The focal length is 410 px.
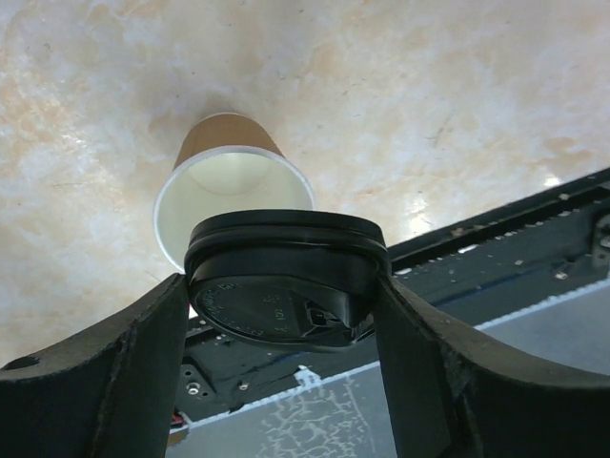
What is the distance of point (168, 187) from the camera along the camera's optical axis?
0.204 meters

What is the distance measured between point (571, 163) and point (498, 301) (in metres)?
0.158

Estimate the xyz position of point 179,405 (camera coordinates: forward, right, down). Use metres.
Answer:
(0.436, -0.136, 0.191)

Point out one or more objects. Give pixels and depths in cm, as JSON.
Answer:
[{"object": "black lid", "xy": [280, 281], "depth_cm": 12.9}, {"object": "paper cup", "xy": [231, 181], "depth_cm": 30.7}, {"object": "mottled beige table", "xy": [13, 143], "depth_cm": 25.7}]

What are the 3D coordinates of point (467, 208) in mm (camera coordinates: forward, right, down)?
(372, 143, -18)

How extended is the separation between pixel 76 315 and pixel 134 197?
13.5cm

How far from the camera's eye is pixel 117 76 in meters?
0.248

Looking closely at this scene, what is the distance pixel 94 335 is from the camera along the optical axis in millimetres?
87

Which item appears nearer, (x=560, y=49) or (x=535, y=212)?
(x=560, y=49)

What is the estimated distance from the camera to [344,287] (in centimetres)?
13.2

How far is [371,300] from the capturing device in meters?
0.138

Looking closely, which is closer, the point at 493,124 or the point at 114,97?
the point at 114,97

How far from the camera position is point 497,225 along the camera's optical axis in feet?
1.297

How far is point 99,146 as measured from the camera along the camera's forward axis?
27.1cm

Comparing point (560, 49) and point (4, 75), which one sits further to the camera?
point (560, 49)

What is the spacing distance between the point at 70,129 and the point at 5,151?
0.151 ft

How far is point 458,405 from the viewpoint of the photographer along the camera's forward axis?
78 mm

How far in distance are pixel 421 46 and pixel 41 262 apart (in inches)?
12.78
